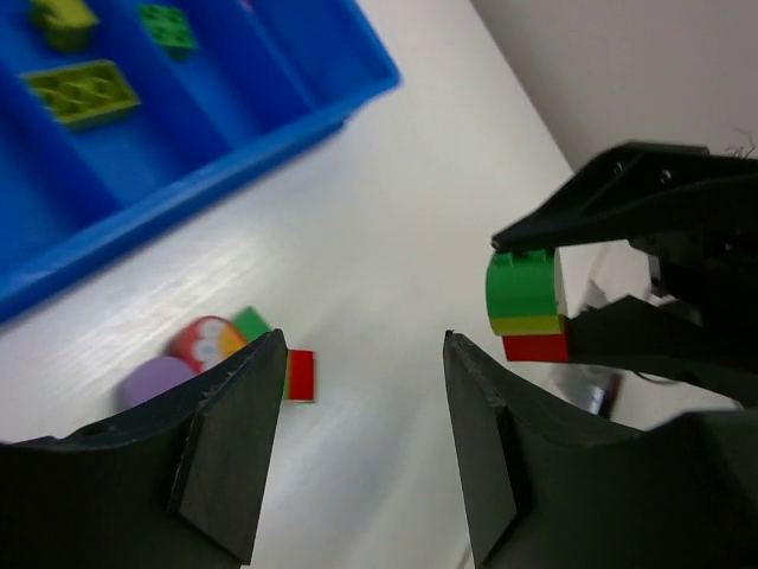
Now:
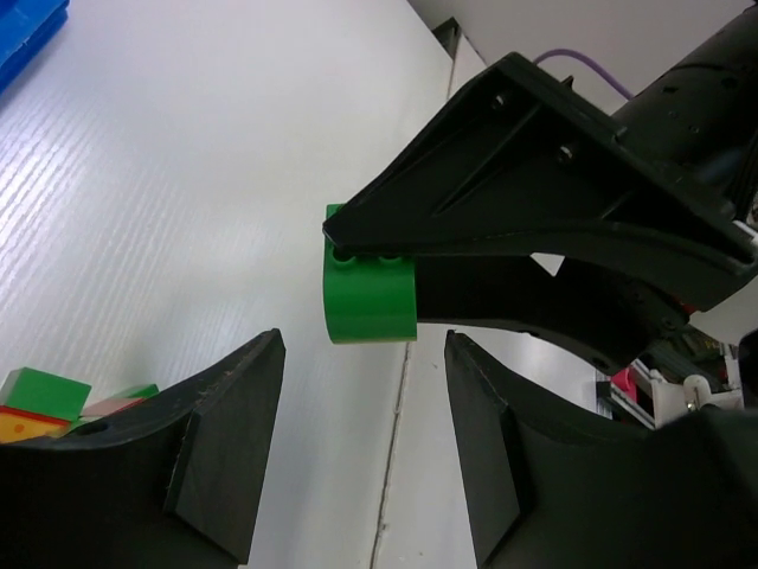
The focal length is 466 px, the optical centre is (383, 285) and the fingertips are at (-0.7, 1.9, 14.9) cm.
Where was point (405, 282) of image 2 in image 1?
[544, 270]
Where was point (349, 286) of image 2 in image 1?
[504, 274]
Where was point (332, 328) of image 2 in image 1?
[490, 310]
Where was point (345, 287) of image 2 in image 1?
[501, 275]
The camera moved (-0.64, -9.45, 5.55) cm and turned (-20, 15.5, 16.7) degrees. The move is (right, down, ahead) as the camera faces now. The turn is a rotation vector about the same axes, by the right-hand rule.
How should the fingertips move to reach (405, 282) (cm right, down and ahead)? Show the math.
In image 1: (544, 270)
Lens distortion: small
Without the rotation = (544, 270) rotated by (20, -15.5, -16.7) degrees = (385, 75)
Disparity in y = 75 - 282 = -207 px
Pixels from centre = 75 - 285 = -210 px
Depth = (focal length * move down - pixels from centre * move ahead) / disparity = (466 * (-9.45) - (-210) * 5.55) / (-207) = (-4403.7 - (-1165.5)) / (-207) = -3238.2 / (-207) = 15.6 cm
Right of the camera = (x - centre x) * depth / focal length = (405 - 383) * 15.6 / 466 = 0.7 cm
Down from the camera = (y - centre y) * depth / focal length = (282 - 285) * 15.6 / 466 = -0.1 cm
Offset = (right, down, depth) - fingertips = (0.7, -0.1, 15.6) - (-0.7, 1.9, 14.9) = (1.4, -2.0, 0.7) cm
Would closing now pinch that exact spot? no
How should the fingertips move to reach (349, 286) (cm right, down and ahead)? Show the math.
In image 1: (504, 274)
Lens distortion: small
Without the rotation = (504, 274) rotated by (20, -15.5, -16.7) degrees = (347, 89)
Disparity in y = 89 - 286 = -197 px
Pixels from centre = 89 - 285 = -196 px
Depth = (focal length * move down - pixels from centre * move ahead) / disparity = (466 * (-9.45) - (-196) * 5.55) / (-197) = (-4403.7 - (-1087.8)) / (-197) = -3315.9 / (-197) = 16.8 cm
Right of the camera = (x - centre x) * depth / focal length = (349 - 383) * 16.8 / 466 = -1.2 cm
Down from the camera = (y - centre y) * depth / focal length = (286 - 285) * 16.8 / 466 = 0.0 cm
Offset = (right, down, depth) - fingertips = (-1.2, 0.0, 16.8) - (-0.7, 1.9, 14.9) = (-0.5, -1.9, 1.9) cm
Would closing now pinch that exact spot? no
